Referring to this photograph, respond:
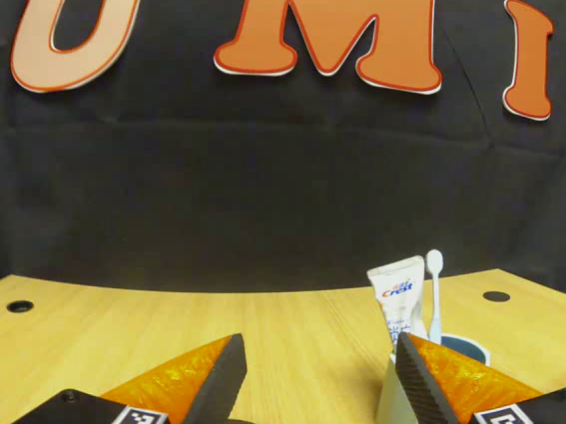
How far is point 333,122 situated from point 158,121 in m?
0.280

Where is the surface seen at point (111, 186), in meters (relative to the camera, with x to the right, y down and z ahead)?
(-0.287, -0.046, 0.477)

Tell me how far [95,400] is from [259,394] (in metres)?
0.287

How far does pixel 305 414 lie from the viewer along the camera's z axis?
26.8 centimetres

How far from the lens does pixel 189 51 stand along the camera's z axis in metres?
0.424

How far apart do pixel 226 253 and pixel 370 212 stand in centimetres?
26.7

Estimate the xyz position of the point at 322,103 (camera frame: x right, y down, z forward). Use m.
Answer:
(0.060, -0.196, 0.478)

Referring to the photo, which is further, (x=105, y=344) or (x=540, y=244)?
(x=540, y=244)

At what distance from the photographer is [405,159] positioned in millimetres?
526

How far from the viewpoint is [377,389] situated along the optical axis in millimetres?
306

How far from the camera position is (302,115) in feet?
1.579

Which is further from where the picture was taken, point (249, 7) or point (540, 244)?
point (540, 244)

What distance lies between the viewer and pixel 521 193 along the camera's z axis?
1.889 feet

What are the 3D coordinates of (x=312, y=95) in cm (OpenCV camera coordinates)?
(4.4, -20.9, 47.2)

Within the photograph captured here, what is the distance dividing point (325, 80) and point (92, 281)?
0.588m

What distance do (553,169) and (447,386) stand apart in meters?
0.791

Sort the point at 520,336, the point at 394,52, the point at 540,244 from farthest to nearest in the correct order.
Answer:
the point at 540,244
the point at 394,52
the point at 520,336

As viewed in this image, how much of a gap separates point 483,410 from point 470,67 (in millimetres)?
628

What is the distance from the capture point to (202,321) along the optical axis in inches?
18.78

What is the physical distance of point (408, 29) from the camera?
442 millimetres

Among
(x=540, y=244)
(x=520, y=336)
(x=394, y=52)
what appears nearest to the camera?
(x=520, y=336)

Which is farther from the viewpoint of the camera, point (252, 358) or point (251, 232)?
point (251, 232)

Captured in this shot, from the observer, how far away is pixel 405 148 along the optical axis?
52.0 centimetres
